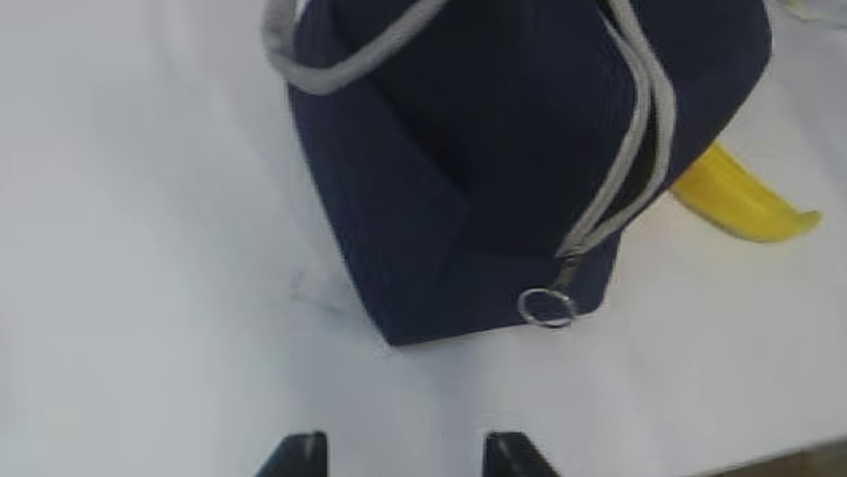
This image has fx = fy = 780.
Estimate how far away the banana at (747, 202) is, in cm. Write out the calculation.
Actual span ≈ 3.9 cm
Edges: (728, 230), (760, 183)
Apparent span = √((760 - 728)² + (230 - 183)²) = 57 px
Depth = focal length × actual span / apparent span = 780 × 3.9 / 57 = 53.4 cm
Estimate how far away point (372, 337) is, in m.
0.469
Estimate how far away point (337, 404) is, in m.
0.441
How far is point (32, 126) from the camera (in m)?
0.495
